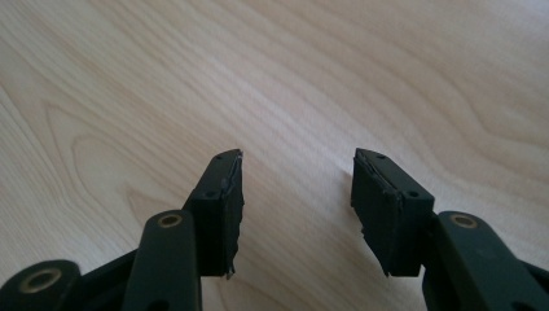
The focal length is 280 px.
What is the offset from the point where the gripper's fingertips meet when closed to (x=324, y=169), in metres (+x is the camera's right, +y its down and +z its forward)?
(0.013, -0.001, 0.009)

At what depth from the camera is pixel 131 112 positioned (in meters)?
0.140

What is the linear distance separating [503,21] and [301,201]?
5.02 inches

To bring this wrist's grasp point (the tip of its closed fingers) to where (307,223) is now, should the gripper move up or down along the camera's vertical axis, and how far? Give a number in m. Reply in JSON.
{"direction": "down", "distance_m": 0.022}

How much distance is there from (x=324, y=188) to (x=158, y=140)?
3.17 inches

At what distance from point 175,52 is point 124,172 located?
0.220 feet

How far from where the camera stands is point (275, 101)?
133mm

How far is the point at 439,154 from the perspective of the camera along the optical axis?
0.118 m

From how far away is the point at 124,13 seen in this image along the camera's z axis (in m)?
0.159

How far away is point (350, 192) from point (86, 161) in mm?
125

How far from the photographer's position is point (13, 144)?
0.469ft

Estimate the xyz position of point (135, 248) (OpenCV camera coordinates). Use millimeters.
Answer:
(-60, 40, 121)

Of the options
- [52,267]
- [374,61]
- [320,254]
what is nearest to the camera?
[52,267]

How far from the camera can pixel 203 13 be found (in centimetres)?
15.3

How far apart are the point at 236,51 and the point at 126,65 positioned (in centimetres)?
6.0

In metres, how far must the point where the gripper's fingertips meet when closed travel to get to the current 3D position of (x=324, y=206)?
0.020

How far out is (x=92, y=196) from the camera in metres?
0.130

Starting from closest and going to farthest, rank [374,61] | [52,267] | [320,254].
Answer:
[52,267]
[320,254]
[374,61]

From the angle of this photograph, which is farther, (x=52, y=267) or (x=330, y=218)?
(x=330, y=218)

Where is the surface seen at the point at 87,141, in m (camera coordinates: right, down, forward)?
(-0.092, -0.007, 0.138)

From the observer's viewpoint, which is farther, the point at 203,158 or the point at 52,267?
the point at 203,158

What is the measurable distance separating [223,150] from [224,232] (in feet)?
0.205

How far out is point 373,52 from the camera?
0.135 m

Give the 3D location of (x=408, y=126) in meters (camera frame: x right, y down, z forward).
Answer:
(0.059, -0.013, 0.123)

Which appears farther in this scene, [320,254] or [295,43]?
[295,43]

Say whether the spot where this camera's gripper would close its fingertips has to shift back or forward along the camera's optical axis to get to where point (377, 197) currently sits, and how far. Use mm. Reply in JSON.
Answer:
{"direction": "back", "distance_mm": 34}

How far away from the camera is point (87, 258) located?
0.401 feet
